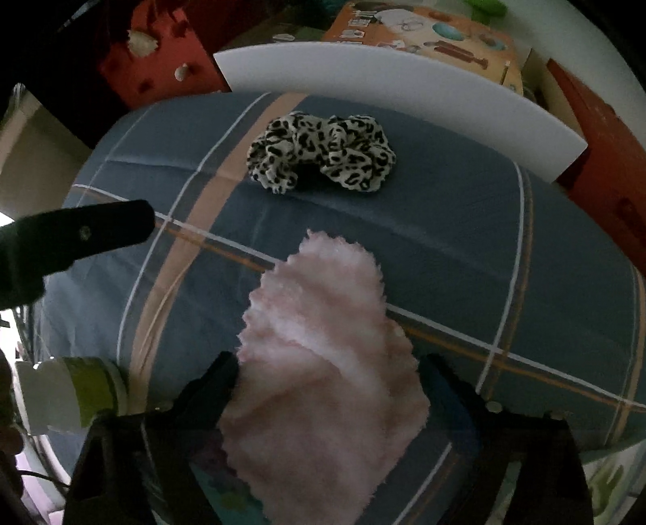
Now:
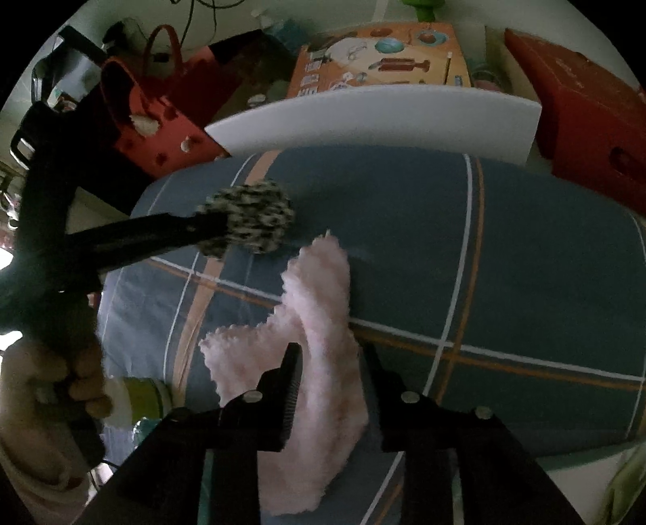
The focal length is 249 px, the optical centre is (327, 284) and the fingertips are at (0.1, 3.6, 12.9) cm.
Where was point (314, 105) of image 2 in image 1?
[357, 55]
